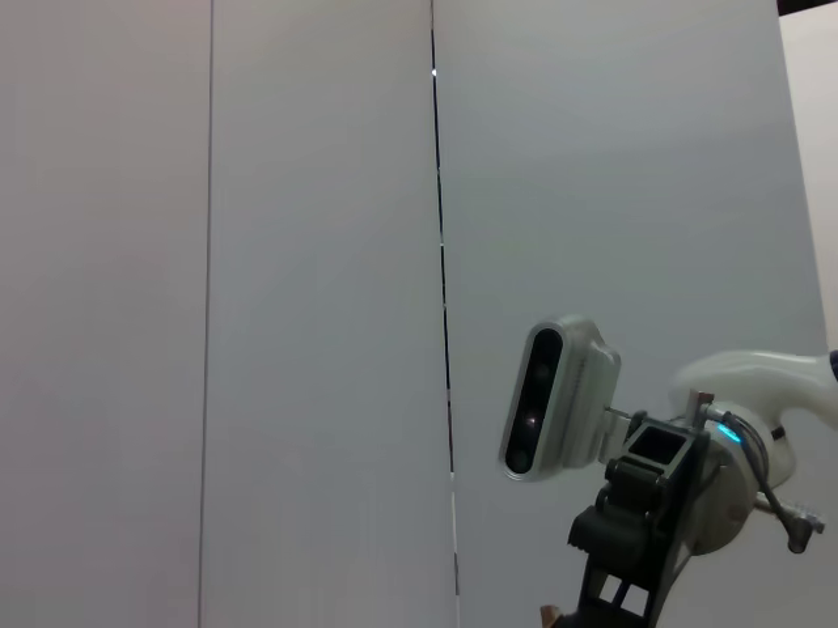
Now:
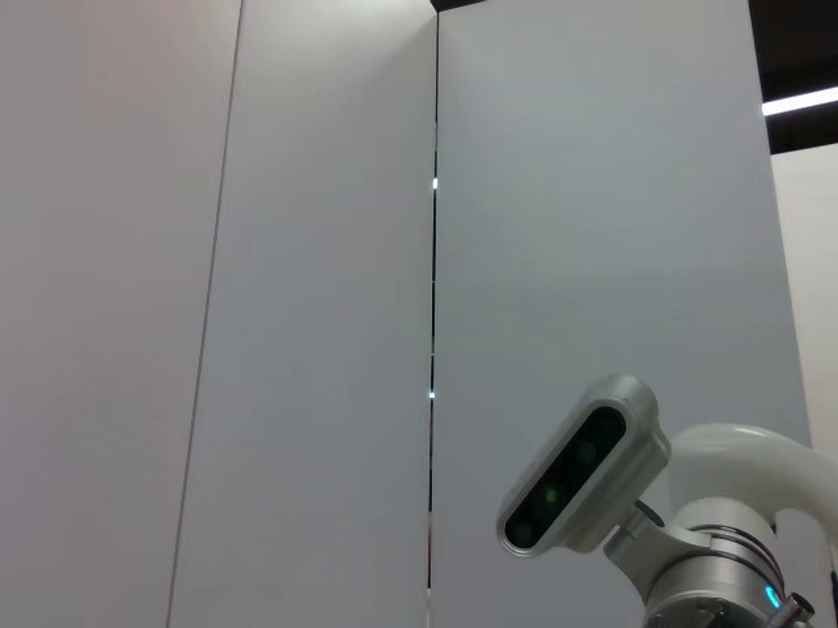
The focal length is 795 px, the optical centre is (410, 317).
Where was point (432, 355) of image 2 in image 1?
[442, 246]
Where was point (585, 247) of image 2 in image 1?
[589, 121]
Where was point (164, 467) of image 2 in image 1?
[187, 362]
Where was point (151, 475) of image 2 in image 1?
[175, 369]
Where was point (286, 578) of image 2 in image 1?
[314, 461]
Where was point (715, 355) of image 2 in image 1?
[723, 219]
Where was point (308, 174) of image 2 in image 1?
[300, 65]
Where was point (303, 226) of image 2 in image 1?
[299, 120]
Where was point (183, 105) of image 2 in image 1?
out of view
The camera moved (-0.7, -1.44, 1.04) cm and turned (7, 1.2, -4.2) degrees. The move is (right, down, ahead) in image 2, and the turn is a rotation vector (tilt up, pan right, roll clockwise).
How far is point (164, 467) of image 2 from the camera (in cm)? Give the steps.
Match in image 1: (187, 362)
Lens distortion: small
Without the rotation = (187, 362) rotated by (-7, -1.2, 4.2) degrees = (159, 444)
Shift in y = 444 - 467 = -23 px
Pixels from centre = 444 - 317 = 127 px
Depth = (focal length * move down - pixels from centre * move ahead) / shift = (795 * (-1.44) - 127 * 1.04) / (-23) = (-1144.8 - 132.08) / (-23) = -1276.88 / (-23) = 55.5 cm
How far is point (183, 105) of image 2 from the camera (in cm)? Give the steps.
Match in image 1: out of view, so can't triangulate
Estimated depth ≈ 61.9 cm
